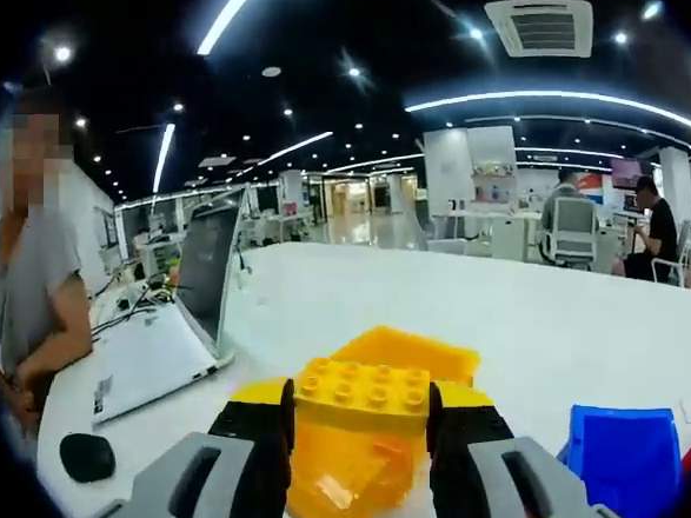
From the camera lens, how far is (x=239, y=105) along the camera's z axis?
2.890 metres

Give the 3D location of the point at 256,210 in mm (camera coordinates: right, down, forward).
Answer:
(-1959, -1070, 5102)

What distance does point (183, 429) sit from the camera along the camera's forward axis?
183 millimetres

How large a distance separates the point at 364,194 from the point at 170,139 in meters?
3.786

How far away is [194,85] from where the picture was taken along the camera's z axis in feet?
6.836

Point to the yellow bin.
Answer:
(372,446)

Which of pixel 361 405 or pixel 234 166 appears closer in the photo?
pixel 361 405

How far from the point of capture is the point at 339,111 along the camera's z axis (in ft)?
11.487

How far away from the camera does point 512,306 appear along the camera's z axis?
0.397 meters

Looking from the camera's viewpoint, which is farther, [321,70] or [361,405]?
[321,70]

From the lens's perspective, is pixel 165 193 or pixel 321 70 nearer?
pixel 321 70

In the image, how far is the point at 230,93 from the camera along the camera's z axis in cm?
252.5

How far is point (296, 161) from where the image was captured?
4.880 m

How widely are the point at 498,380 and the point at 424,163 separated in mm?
4724

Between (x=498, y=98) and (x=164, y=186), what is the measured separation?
6.859 m

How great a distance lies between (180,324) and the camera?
41.2 cm

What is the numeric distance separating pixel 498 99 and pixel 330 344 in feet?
14.164

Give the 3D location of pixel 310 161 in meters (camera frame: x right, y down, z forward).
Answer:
(-0.751, -2.023, 4.858)
